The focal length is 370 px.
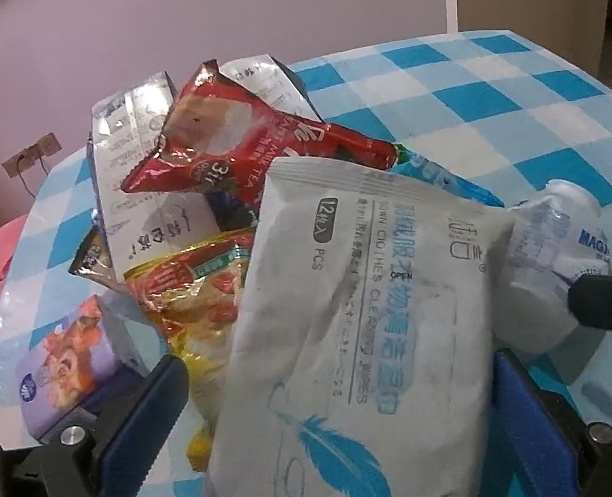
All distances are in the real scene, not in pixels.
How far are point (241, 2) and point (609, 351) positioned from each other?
1.361 metres

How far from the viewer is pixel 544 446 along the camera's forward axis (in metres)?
0.066

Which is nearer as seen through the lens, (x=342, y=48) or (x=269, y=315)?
(x=269, y=315)

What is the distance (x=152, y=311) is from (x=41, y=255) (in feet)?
0.675

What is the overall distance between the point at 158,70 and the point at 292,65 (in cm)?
108.6

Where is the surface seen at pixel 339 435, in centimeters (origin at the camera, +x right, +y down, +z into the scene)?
(0.9, 5.2, 9.3)

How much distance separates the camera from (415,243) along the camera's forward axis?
0.114 meters

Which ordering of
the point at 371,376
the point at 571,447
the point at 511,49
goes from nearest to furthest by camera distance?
the point at 571,447 → the point at 371,376 → the point at 511,49

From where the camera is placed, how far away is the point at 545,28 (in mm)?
969

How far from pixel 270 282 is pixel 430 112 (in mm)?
212

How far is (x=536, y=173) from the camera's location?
0.196 metres

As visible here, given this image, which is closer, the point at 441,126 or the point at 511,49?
the point at 441,126

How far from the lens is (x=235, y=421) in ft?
0.320

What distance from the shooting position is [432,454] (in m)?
0.087

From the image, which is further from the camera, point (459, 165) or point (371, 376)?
point (459, 165)

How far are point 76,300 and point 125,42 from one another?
1268mm

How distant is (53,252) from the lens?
253mm

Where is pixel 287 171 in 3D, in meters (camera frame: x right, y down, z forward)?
(-0.007, -0.029, 0.135)

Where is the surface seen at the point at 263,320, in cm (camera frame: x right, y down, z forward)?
(-1.3, 2.1, 10.9)

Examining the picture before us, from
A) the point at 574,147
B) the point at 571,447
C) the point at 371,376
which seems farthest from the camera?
the point at 574,147

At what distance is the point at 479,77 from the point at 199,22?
1.165 metres

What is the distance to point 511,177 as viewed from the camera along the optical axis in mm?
198

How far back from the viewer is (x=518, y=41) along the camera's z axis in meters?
0.337
